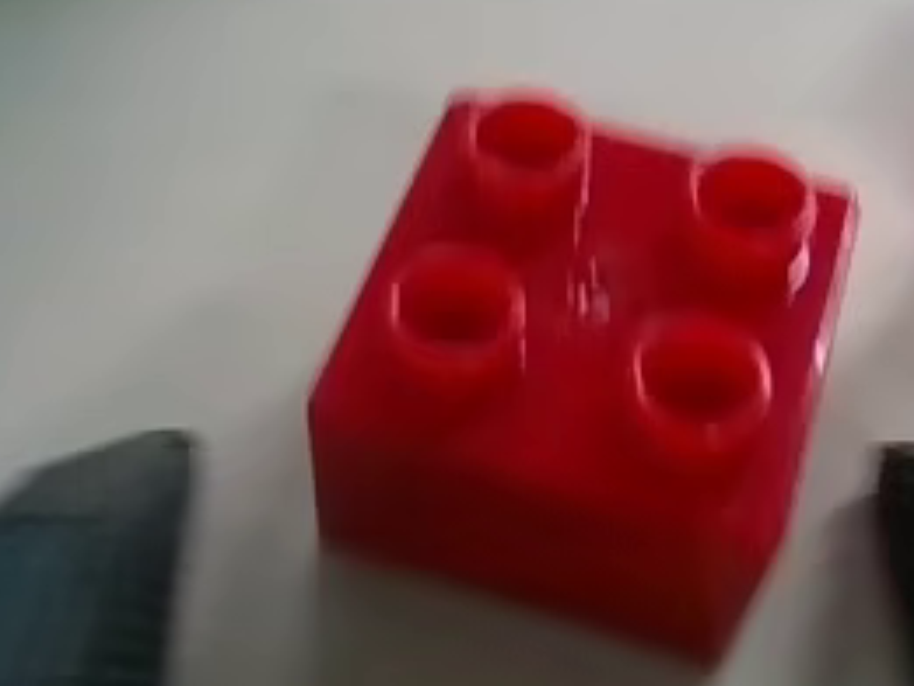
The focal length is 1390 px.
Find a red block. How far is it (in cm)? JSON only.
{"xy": [569, 386], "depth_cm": 9.4}
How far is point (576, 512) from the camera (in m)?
0.091
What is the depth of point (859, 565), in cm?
10.9
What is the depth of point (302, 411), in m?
0.115
